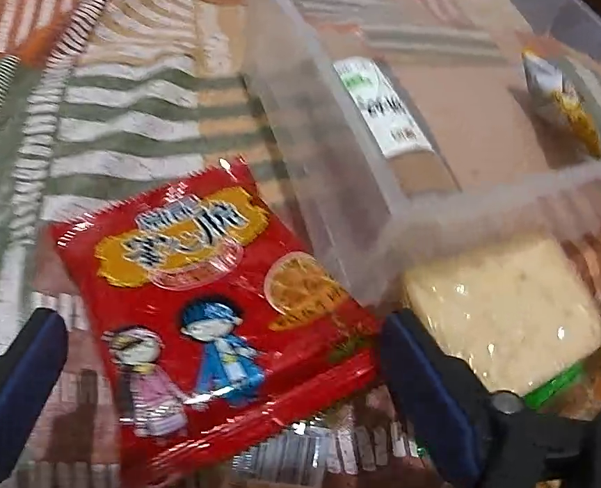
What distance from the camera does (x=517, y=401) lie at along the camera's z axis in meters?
0.08

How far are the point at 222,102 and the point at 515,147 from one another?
17.9 cm

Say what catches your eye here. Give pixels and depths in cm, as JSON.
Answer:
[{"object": "red cartoon snack packet", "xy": [218, 331], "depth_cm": 12.3}]

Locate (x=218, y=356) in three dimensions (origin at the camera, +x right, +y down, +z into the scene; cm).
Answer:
(-2.2, 3.2, 11.7)

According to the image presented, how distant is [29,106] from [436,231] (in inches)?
8.17

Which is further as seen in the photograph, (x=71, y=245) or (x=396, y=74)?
(x=396, y=74)

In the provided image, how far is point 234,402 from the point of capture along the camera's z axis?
0.361 feet

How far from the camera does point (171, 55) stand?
0.766 feet

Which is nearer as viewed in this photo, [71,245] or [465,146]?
[71,245]

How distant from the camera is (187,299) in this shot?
0.13m

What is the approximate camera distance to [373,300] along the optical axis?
0.15 metres

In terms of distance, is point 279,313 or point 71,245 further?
point 71,245

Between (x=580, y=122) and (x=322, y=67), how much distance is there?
19.6 cm

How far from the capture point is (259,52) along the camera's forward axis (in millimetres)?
201

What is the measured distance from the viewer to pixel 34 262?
0.516ft

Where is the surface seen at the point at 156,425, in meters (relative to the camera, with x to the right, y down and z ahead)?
(-0.036, 0.049, 0.102)

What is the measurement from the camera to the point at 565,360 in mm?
126

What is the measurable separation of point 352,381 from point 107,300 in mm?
82
